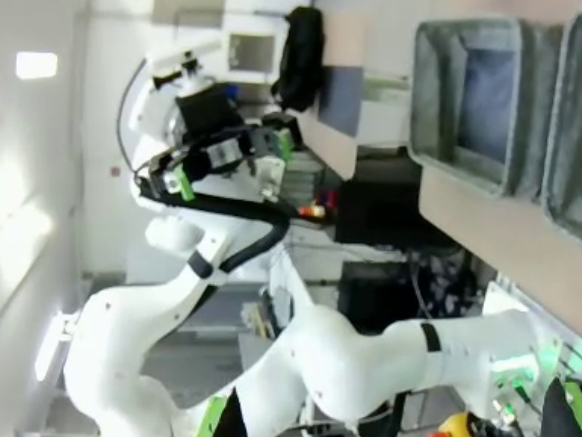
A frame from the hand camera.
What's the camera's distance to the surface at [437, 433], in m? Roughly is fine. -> 1.0
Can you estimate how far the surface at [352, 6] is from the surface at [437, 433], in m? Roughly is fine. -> 4.0
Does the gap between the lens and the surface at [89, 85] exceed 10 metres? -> no
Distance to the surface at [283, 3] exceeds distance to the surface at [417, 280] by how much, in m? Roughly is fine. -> 2.9
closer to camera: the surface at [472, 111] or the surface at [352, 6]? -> surface at [472, 111]
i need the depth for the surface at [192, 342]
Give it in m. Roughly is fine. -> 5.2
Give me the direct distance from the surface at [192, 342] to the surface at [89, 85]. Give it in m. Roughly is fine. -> 2.9
